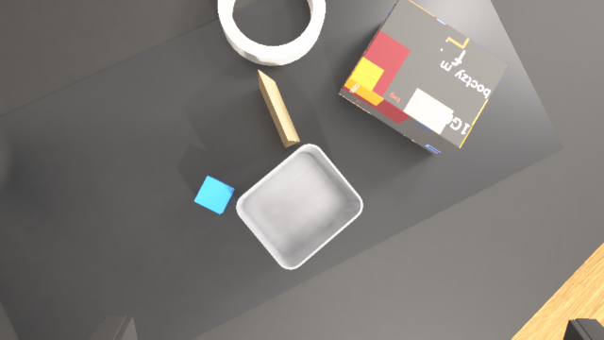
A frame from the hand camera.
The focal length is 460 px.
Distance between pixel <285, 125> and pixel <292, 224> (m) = 0.10
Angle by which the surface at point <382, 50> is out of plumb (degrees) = 90
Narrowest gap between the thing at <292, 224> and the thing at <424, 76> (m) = 0.06
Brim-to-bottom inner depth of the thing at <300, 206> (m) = 0.07
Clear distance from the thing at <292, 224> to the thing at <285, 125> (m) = 0.01
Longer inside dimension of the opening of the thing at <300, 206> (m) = 0.08
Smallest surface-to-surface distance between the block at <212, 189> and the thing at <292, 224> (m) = 0.01
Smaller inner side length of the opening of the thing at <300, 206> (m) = 0.07
